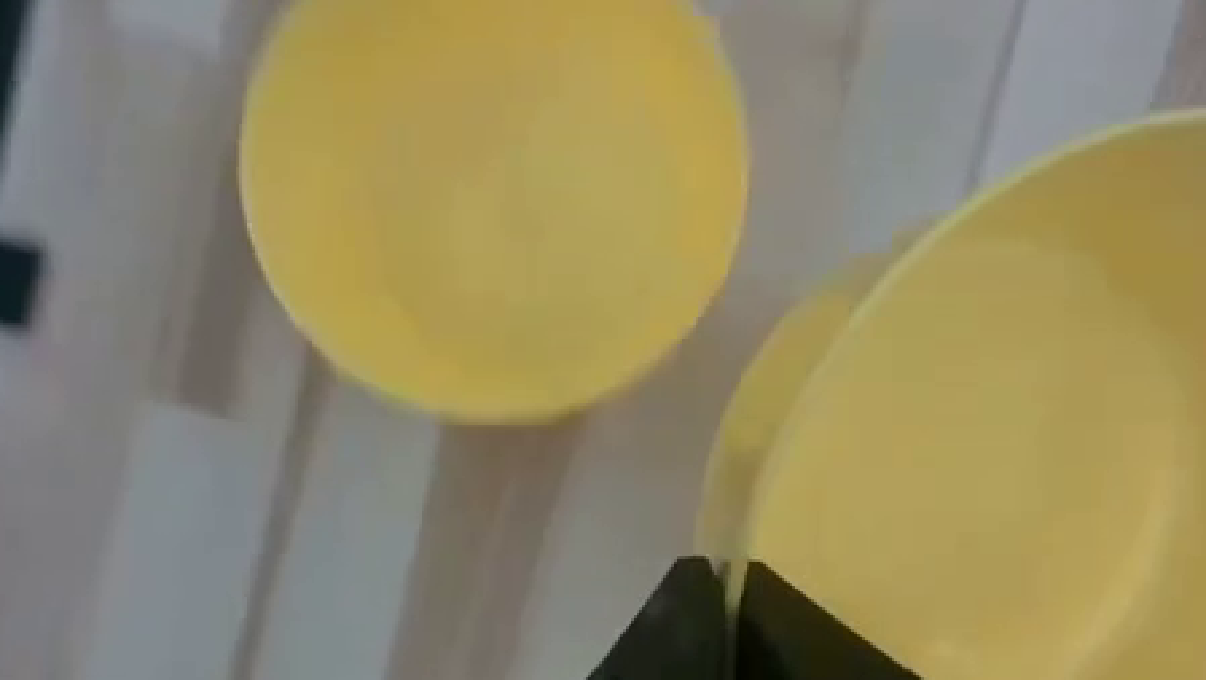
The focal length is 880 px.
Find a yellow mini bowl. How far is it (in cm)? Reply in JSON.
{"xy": [492, 143], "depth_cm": 24.5}
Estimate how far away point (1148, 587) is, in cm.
15.8
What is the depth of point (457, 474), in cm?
25.4
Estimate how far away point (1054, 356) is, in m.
0.15
